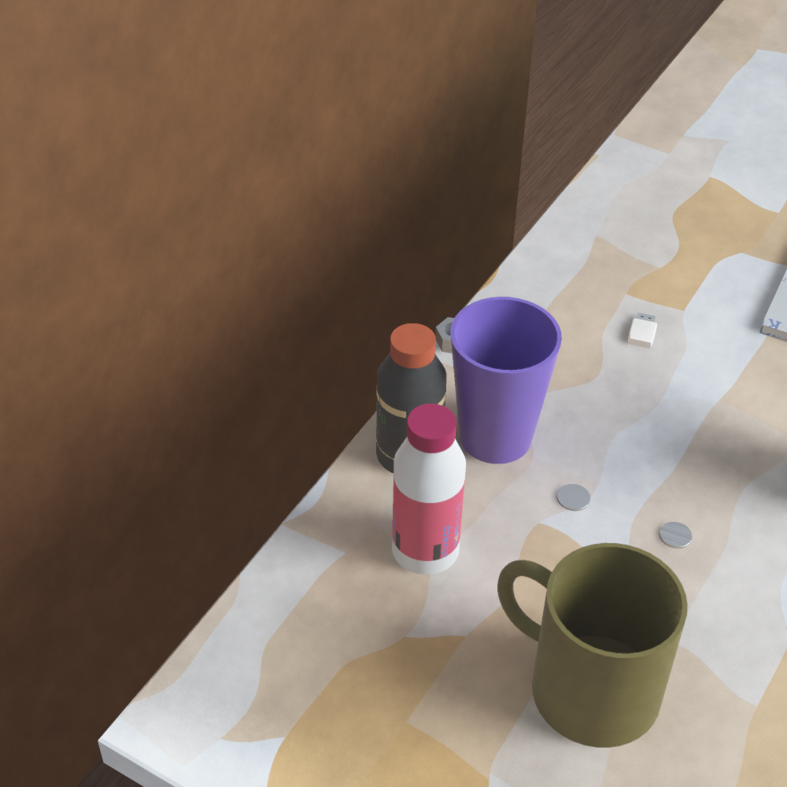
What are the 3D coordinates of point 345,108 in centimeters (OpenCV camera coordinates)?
(-5.1, -30.0, 146.7)

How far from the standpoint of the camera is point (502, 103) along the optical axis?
6.087ft

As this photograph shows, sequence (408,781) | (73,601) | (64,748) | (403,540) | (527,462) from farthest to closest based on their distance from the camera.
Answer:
(64,748), (73,601), (527,462), (403,540), (408,781)

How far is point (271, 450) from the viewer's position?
5.377 ft

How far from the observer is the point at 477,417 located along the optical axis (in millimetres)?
965

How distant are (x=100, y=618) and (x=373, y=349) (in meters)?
0.539

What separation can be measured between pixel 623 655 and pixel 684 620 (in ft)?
0.144

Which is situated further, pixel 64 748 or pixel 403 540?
pixel 64 748

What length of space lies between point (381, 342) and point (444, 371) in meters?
0.863

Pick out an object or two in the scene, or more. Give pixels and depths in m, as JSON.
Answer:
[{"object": "plug", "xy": [642, 330], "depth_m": 1.089}, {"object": "bottle", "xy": [406, 386], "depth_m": 0.931}]

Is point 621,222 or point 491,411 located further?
point 621,222

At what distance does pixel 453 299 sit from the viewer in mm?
1983

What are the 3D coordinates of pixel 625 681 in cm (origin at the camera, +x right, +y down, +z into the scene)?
(13.1, 16.3, 79.0)

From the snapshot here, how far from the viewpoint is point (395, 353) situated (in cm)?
92.2

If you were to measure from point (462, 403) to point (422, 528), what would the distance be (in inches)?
4.43

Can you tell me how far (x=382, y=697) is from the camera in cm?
86.4

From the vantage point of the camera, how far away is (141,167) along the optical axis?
3.879 ft

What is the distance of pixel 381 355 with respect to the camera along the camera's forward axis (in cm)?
182.4
